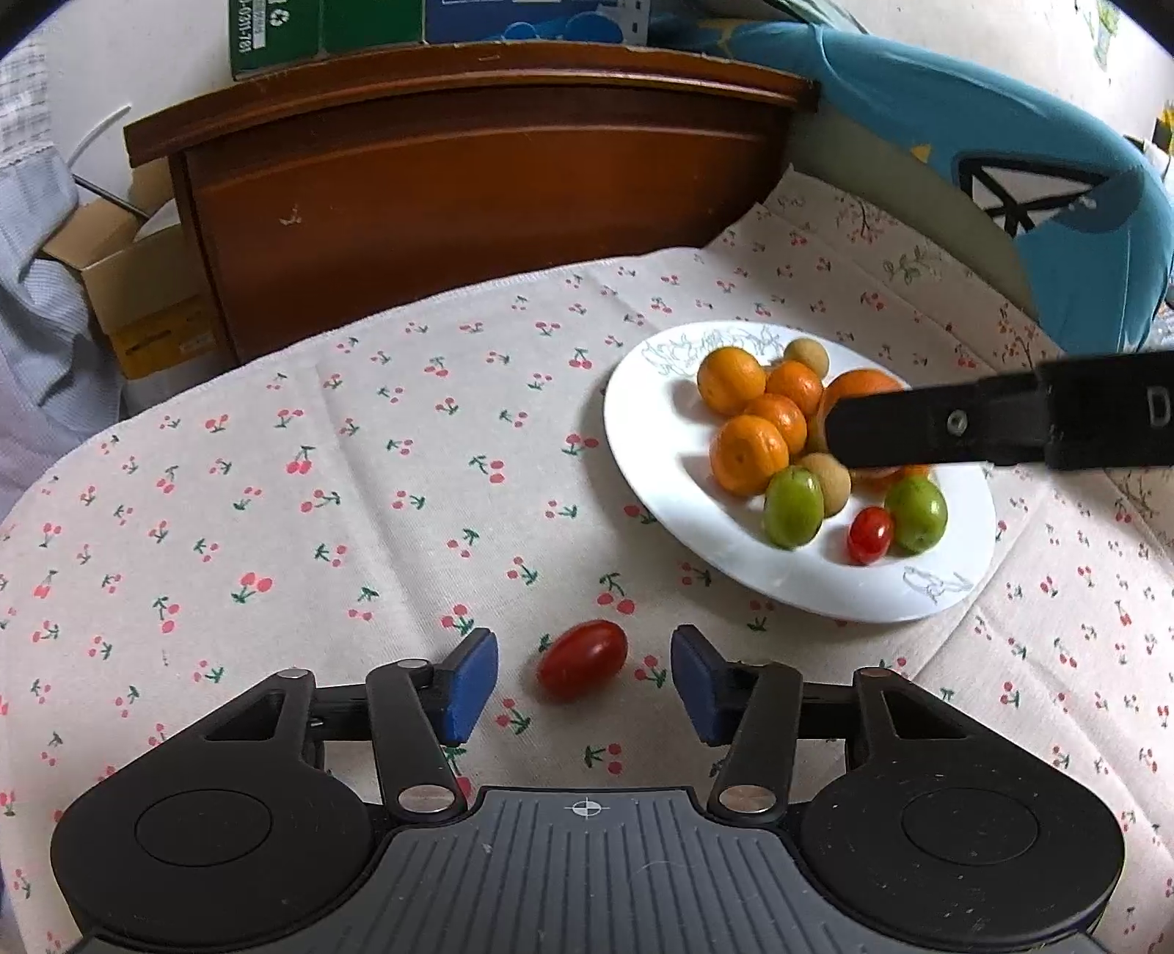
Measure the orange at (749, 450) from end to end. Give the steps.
Actual size ≈ 3.3 cm
Edge pixels: (720, 485), (772, 424)
Apparent size = √((772 - 720)² + (485 - 424)²) = 80 px
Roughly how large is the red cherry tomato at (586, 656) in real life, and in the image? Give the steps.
Actual size ≈ 3.1 cm
Edge pixels: (544, 689), (622, 628)
Apparent size = √((622 - 544)² + (689 - 628)²) = 99 px
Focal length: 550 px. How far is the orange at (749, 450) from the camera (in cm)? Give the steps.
Distance from the camera = focal length · actual size / apparent size = 550 · 3.3 / 80 = 22.7 cm
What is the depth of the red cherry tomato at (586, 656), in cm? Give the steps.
Distance from the camera = focal length · actual size / apparent size = 550 · 3.1 / 99 = 17.2 cm
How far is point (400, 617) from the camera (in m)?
0.183
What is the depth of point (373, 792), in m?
0.138
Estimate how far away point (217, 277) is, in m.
0.276
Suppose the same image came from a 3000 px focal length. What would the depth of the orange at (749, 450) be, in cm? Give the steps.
Distance from the camera = focal length · actual size / apparent size = 3000 · 3.3 / 80 = 123.8 cm
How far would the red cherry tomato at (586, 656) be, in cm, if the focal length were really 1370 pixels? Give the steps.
Distance from the camera = focal length · actual size / apparent size = 1370 · 3.1 / 99 = 42.9 cm
